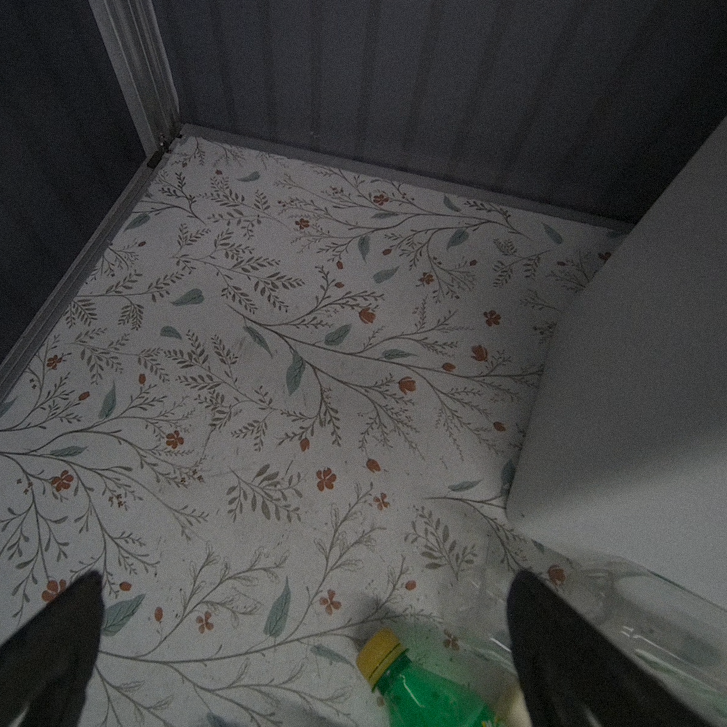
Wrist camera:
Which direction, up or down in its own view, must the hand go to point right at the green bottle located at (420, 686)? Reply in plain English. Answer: Should be down.
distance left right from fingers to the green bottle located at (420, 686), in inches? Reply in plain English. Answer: For the green bottle located at (420, 686): 2.7 inches right.
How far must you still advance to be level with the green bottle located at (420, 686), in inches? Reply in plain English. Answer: 2.8 inches more.
